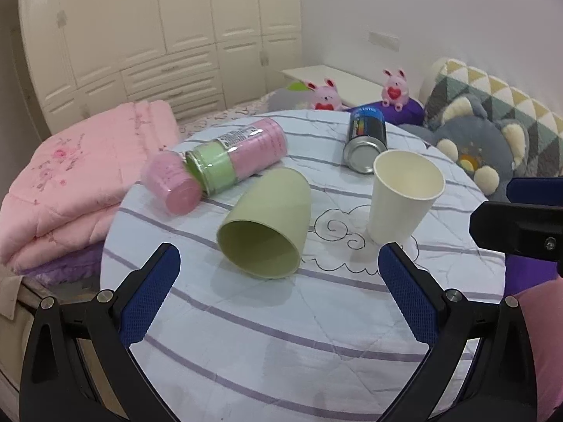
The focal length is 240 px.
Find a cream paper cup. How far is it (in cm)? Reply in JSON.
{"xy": [404, 202], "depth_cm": 18.0}
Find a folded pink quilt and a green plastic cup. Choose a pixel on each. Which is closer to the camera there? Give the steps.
Folded pink quilt: pixel (77, 181), depth: about 62.4 cm
Green plastic cup: pixel (267, 223), depth: about 18.4 cm
Comparison: 18.4 < 62.4
Answer: green plastic cup
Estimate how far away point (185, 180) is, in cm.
27.3
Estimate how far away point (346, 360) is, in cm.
14.6
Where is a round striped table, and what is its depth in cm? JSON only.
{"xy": [283, 340], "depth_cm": 16.7}
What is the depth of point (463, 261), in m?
0.20
